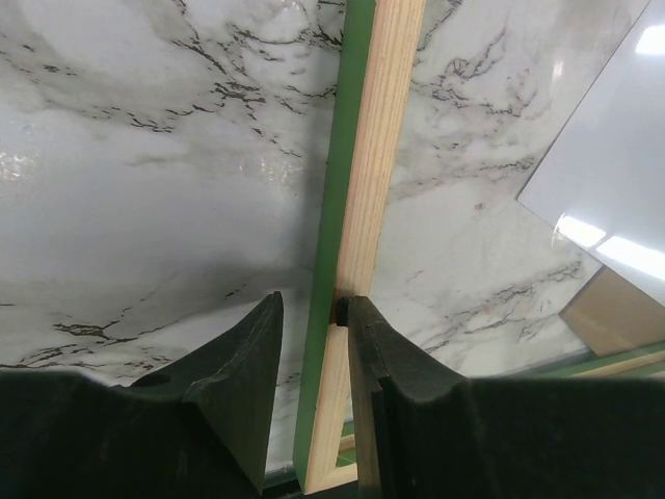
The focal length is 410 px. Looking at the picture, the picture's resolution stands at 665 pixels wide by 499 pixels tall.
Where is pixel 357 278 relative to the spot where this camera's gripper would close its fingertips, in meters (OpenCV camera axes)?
(0.015, -0.010, 0.005)

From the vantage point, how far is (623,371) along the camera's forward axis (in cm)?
31.3

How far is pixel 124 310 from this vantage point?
0.14m

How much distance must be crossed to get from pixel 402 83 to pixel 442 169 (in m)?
0.05

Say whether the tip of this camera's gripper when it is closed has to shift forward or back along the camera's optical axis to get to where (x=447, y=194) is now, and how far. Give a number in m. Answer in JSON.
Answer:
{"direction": "forward", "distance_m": 0.022}

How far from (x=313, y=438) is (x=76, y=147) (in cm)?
14.7

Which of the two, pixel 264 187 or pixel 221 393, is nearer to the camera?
pixel 221 393

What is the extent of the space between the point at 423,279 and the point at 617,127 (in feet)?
0.40

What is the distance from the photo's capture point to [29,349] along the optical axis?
128 mm

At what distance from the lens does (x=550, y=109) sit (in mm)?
174

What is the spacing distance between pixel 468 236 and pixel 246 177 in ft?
0.35

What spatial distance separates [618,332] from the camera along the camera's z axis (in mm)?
303

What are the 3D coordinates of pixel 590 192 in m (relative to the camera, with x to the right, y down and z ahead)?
(0.135, -0.032, 0.212)

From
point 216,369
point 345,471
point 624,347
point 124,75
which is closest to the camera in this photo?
point 216,369

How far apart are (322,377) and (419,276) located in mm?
63

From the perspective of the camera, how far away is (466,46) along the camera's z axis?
143 millimetres

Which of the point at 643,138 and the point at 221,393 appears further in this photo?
the point at 643,138

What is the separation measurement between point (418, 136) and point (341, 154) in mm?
35

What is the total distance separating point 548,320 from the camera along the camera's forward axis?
0.26 meters

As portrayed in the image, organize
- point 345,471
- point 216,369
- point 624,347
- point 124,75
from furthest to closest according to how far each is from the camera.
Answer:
point 624,347 > point 345,471 > point 124,75 > point 216,369

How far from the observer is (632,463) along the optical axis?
30 millimetres

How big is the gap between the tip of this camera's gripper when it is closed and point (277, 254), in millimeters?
24

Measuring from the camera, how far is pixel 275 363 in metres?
0.12

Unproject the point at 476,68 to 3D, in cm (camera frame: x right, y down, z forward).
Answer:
(5.2, -6.9, 14.9)

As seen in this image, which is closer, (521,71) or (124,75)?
(124,75)

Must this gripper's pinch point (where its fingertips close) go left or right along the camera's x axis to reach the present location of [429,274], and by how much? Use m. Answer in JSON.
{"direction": "right", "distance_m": 0.050}

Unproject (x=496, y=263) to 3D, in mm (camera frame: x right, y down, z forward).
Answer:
(82, 5, 207)
